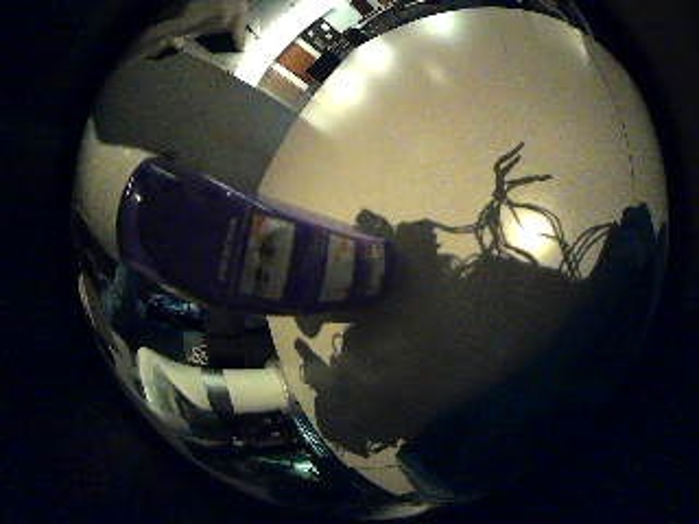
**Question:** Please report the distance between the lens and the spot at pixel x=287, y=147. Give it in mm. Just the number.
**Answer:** 590

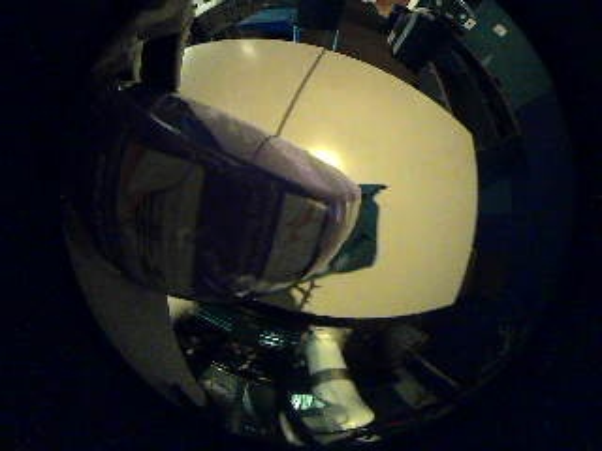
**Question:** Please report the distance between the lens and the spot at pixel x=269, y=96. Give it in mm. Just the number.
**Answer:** 370

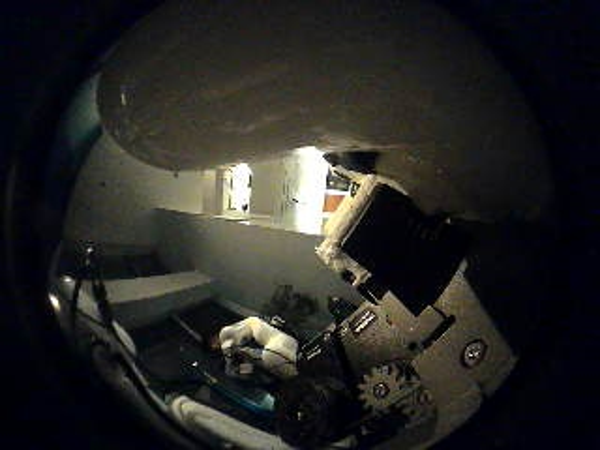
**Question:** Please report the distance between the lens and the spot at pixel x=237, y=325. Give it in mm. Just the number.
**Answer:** 450

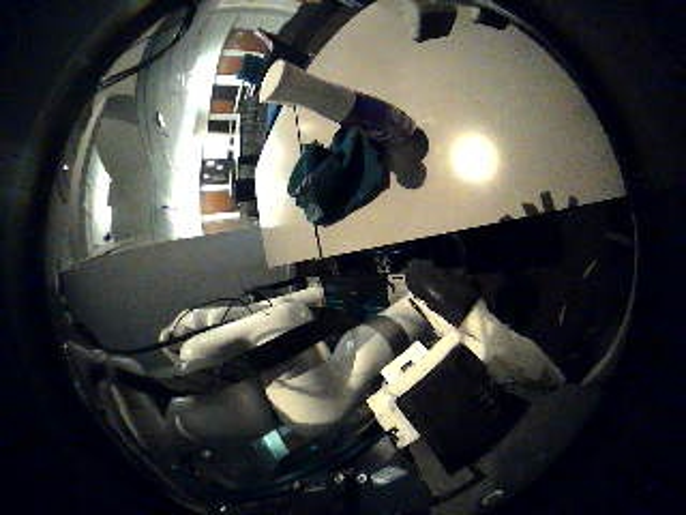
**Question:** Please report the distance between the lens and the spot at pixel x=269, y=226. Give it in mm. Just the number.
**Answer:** 1001

